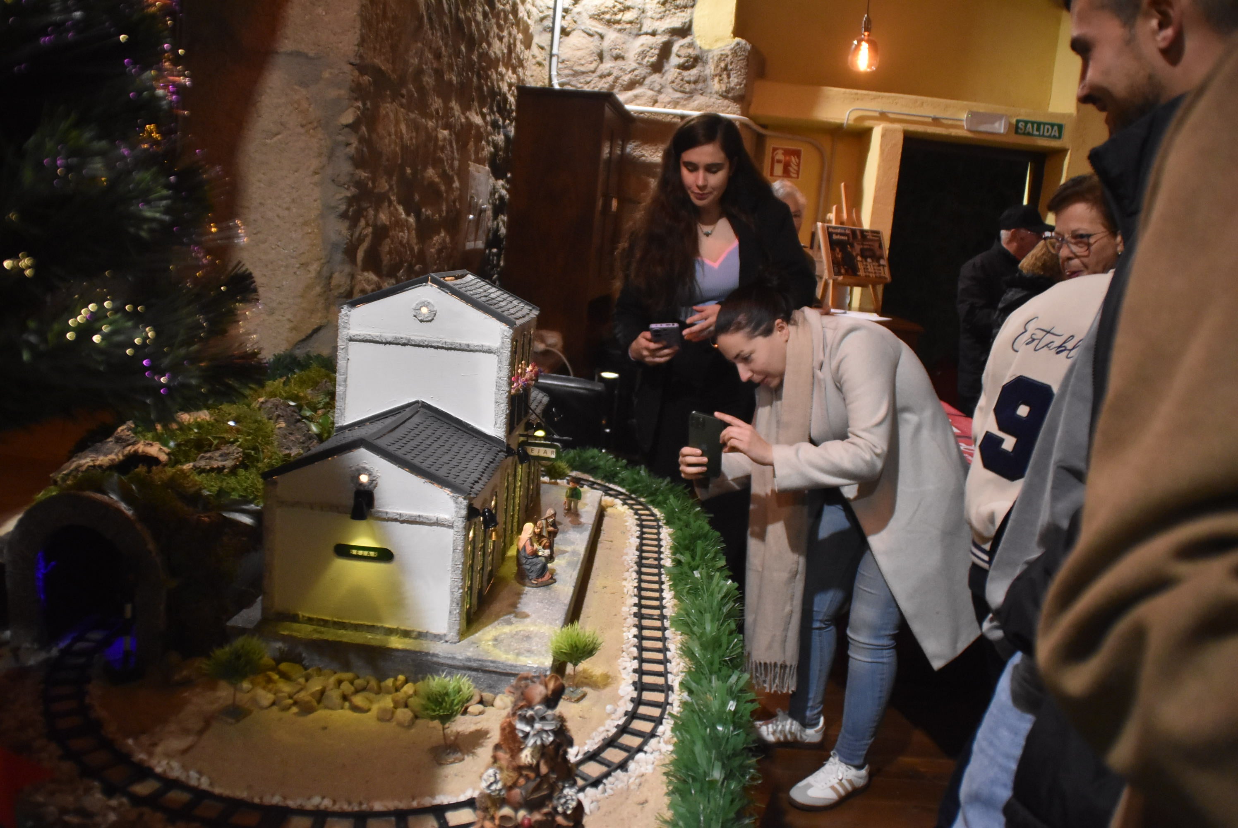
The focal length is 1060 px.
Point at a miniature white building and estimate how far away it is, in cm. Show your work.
Pixel: (409, 465)
Edge pixels: (349, 626), (476, 277)
Apparent size = √((476 − 349)² + (626 − 277)²) = 371 px
Actual size ≈ 70.4 cm
Depth = focal length × actual size / apparent size = 1060 × 70.4 / 371 = 201.1 cm
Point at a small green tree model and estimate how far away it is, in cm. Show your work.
Pixel: (445, 706)
Edge pixels: (442, 675), (447, 762)
Apparent size = √((447 − 442)² + (762 − 675)²) = 87 px
Actual size ≈ 15.0 cm
Depth = focal length × actual size / apparent size = 1060 × 15.0 / 87 = 182.8 cm
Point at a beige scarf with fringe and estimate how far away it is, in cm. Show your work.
Pixel: (781, 519)
Edge pixels: (766, 687), (804, 308)
Apparent size = √((804 − 766)² + (687 − 308)²) = 381 px
Actual size ≈ 95.9 cm
Depth = focal length × actual size / apparent size = 1060 × 95.9 / 381 = 266.8 cm
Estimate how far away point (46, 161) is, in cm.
129.8
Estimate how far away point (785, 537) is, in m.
2.657
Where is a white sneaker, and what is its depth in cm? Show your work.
Pixel: (828, 785)
Edge pixels: (791, 802), (867, 767)
Apparent size = √((867 − 791)² + (802 − 767)²) = 84 px
Actual size ≈ 20.8 cm
Depth = focal length × actual size / apparent size = 1060 × 20.8 / 84 = 262.5 cm
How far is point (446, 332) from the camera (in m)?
2.158
